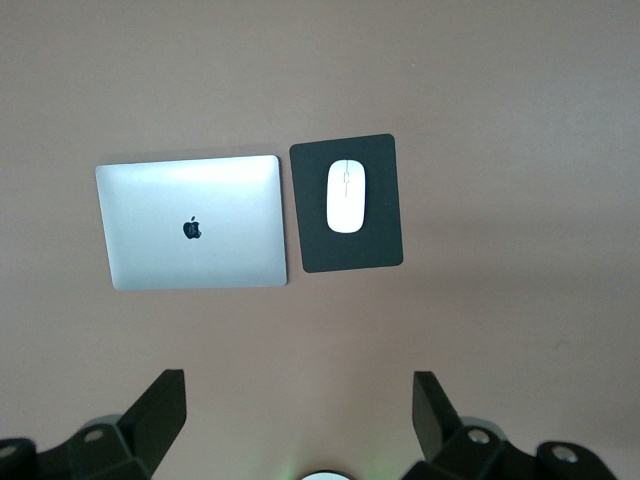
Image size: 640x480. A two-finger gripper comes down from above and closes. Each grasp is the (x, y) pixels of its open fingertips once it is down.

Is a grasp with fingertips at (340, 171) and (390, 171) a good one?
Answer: No

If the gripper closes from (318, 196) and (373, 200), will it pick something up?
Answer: Yes

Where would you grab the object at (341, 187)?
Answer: [[321, 195], [370, 196]]

